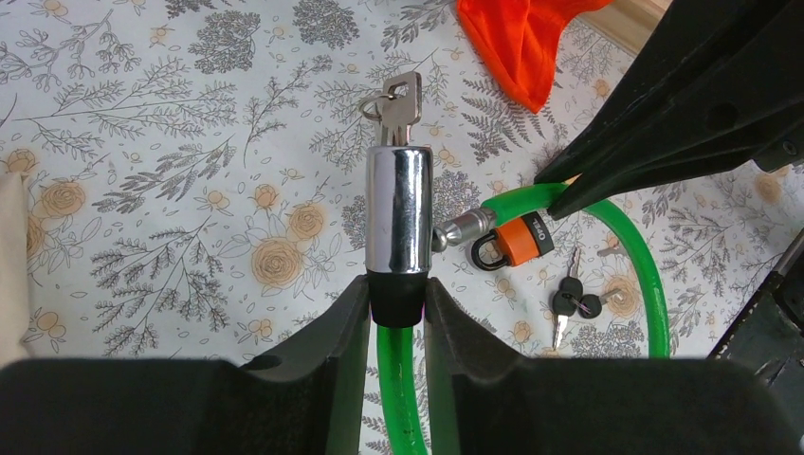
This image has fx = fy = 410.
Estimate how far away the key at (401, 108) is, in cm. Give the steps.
Physical size ≈ 1.3 cm
Opposite edges: (382, 108), (421, 109)
Size in the image = √((421 - 382)² + (109 - 108)²) = 39 px
Depth = focal length · physical size / size in the image = 410 · 1.3 / 39 = 13.7 cm
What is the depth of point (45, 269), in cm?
28.6
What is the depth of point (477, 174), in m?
0.388
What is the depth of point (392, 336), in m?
0.136
